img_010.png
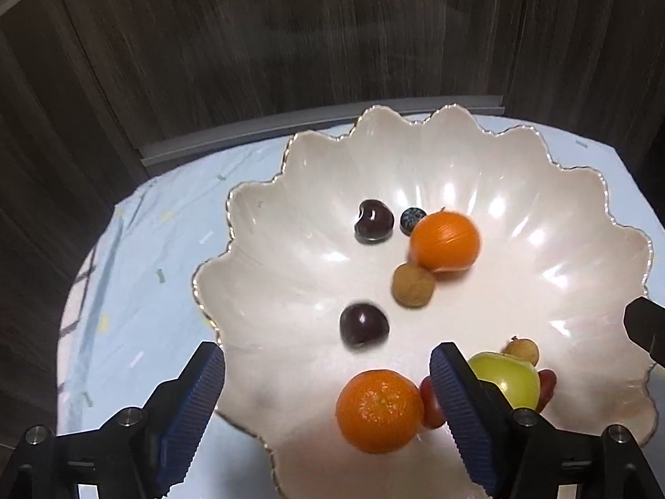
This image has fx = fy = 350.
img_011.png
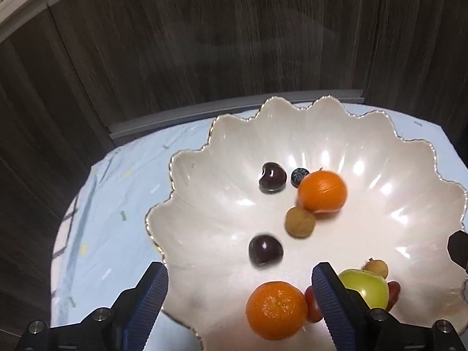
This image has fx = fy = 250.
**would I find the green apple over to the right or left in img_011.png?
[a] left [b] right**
b

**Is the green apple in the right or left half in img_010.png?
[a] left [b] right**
b

